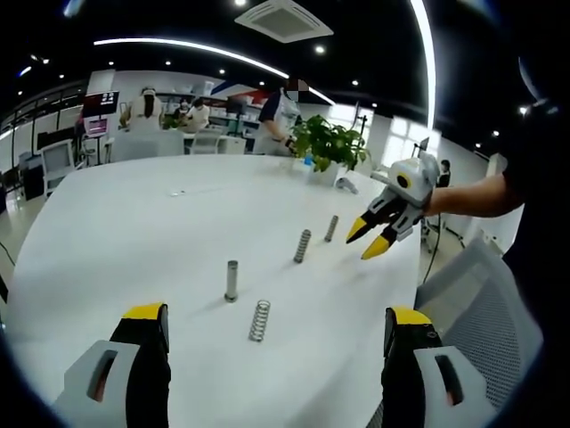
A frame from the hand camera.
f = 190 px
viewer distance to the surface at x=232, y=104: 342.7 cm
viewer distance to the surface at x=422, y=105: 279.3 cm
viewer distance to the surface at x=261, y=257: 29.8 cm
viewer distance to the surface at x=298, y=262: 30.5 cm
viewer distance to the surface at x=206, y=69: 355.7 cm
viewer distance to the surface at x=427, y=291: 26.9 cm
